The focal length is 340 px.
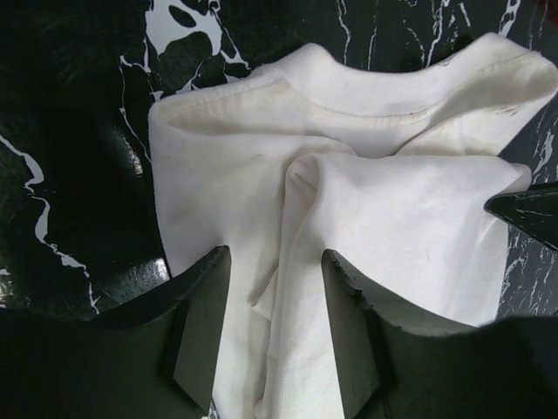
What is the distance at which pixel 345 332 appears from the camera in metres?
0.100

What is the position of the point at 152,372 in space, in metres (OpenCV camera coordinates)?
(-0.024, 0.029, 0.062)

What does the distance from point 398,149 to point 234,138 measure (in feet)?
0.356

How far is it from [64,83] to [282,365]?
0.495 feet

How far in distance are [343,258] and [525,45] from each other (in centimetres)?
23.6

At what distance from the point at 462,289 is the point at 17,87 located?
0.277 m

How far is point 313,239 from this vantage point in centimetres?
14.8

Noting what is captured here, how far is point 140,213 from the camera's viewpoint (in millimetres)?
135

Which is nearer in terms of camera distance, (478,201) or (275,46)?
(275,46)

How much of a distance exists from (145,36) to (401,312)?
117 mm

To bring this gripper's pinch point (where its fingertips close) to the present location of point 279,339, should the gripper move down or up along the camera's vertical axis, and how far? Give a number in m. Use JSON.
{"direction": "down", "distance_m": 0.043}

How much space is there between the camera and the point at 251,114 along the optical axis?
138 millimetres

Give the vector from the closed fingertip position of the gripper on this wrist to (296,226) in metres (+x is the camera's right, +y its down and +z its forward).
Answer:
(0.009, -0.013, 0.001)

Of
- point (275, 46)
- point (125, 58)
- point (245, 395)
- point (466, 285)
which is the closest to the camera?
point (125, 58)

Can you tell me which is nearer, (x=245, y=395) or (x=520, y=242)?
(x=245, y=395)

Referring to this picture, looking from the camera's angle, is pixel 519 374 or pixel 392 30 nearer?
pixel 519 374

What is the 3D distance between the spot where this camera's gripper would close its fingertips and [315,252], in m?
0.017

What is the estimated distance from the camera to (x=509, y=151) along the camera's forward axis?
288 millimetres

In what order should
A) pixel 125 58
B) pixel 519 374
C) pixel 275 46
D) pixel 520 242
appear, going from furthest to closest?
1. pixel 520 242
2. pixel 275 46
3. pixel 125 58
4. pixel 519 374

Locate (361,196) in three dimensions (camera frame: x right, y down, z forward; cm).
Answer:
(3.7, -0.7, 15.5)

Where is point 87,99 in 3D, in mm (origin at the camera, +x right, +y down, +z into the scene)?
(-64, -38, 112)

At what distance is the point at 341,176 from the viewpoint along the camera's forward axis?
0.147m

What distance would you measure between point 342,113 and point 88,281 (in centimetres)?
13.6

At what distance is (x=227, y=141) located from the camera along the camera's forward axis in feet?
0.420

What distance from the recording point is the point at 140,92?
0.120 metres

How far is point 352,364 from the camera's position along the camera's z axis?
90 mm

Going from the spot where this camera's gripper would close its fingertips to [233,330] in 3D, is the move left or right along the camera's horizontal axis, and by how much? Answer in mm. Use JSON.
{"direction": "left", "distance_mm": 22}
